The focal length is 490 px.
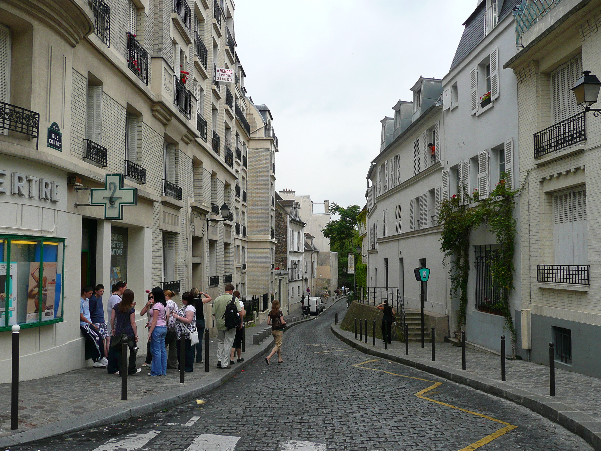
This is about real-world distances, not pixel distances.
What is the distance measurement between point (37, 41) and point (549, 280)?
39.1ft

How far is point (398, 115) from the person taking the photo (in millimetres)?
26600

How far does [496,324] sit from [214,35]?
18393mm

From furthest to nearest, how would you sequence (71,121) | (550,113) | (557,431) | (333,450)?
(550,113)
(71,121)
(557,431)
(333,450)

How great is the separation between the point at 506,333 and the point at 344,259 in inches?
2454

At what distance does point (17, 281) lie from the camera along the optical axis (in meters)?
8.24

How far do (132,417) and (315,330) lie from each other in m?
22.9

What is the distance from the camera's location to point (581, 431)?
6359 millimetres

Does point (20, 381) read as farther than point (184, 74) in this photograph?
No

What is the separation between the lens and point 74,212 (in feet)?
32.1

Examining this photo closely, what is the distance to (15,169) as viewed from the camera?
26.6 ft

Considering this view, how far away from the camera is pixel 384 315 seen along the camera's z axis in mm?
17706

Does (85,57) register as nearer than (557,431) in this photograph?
No

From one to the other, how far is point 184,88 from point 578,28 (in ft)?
39.1

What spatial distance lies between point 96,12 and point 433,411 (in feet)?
34.7

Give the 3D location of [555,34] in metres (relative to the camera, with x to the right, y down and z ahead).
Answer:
(5.74, -4.30, 11.15)

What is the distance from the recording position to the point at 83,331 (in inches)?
399

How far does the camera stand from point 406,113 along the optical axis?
2569 cm

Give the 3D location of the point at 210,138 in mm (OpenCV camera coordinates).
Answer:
(-3992, -3838, 21887)

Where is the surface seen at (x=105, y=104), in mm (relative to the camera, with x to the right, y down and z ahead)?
(-4526, -2799, 11456)

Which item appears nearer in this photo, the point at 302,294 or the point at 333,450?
the point at 333,450

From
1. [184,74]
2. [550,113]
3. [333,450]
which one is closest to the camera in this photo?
[333,450]

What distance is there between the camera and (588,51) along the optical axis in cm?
1046
